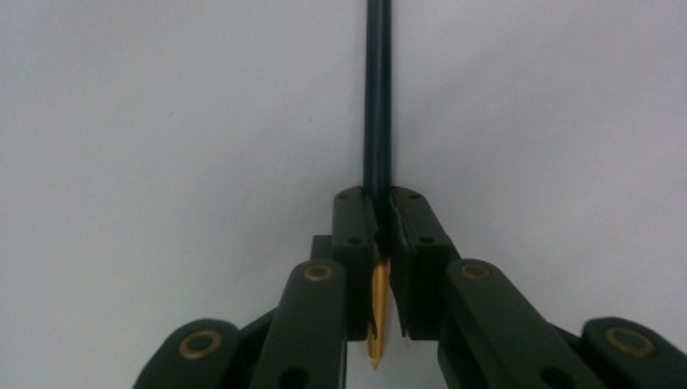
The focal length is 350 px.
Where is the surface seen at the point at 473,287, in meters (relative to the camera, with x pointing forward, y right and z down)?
(0.064, 0.024, 0.017)

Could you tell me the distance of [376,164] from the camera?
97 millimetres

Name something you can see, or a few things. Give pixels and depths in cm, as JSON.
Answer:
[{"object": "thin black pencil", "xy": [376, 106], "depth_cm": 10.1}]

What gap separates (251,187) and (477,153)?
0.231 feet

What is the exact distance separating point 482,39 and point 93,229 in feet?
0.434

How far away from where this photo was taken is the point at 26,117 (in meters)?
0.103

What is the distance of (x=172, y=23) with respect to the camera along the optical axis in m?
0.100

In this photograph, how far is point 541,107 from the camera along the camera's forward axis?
4.18 inches

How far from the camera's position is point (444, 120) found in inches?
4.18

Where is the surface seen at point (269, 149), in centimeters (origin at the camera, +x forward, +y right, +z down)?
(10.7, -2.2, -1.4)

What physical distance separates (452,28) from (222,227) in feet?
0.301

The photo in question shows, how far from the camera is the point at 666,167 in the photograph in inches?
4.34

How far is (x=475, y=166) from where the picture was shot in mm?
109

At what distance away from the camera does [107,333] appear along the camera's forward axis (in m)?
0.116

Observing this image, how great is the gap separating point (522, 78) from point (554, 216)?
0.045m
